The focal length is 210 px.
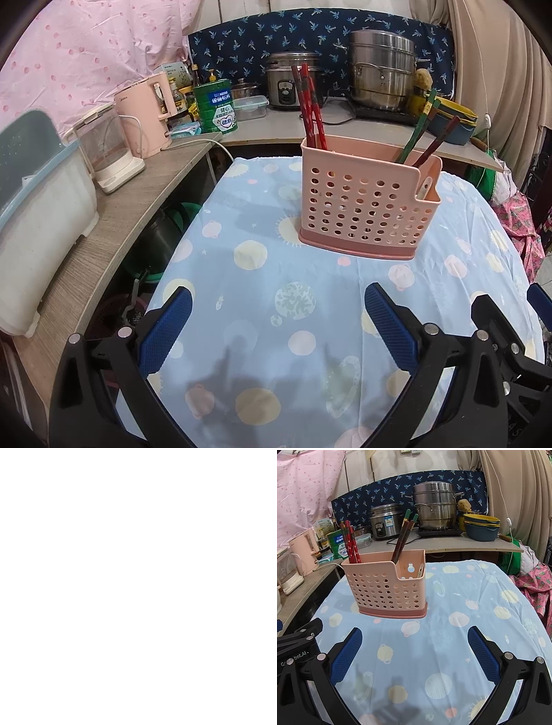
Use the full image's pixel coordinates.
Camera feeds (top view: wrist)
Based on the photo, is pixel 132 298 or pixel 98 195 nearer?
pixel 98 195

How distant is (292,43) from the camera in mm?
765

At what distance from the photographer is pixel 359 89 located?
2.107ft

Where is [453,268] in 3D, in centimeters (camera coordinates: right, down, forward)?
(27.5, 6.9, 23.8)

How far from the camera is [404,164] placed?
9.37 inches

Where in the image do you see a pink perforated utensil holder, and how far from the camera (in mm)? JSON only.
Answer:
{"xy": [366, 211], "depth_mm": 238}

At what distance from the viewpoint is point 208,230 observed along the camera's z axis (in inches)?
13.27

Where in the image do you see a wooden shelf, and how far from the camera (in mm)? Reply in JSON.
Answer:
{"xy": [138, 207], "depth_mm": 350}

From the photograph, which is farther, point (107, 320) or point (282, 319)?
point (107, 320)

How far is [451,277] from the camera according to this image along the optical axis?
229 mm

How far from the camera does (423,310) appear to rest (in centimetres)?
20.7

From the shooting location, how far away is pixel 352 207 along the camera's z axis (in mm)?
241

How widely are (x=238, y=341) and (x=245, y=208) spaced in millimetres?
226

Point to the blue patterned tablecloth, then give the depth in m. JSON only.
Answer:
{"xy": [276, 310], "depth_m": 0.237}

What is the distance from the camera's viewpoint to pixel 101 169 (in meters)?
0.406

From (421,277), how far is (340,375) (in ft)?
0.571

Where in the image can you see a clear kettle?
(107, 152)

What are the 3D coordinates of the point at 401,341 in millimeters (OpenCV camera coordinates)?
(47, 44, 61)

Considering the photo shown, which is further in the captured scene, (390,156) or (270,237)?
(270,237)

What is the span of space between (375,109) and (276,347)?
802 mm

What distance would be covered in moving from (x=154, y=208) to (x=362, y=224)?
0.355 metres

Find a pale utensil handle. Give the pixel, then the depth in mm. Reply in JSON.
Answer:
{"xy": [425, 188], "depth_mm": 242}
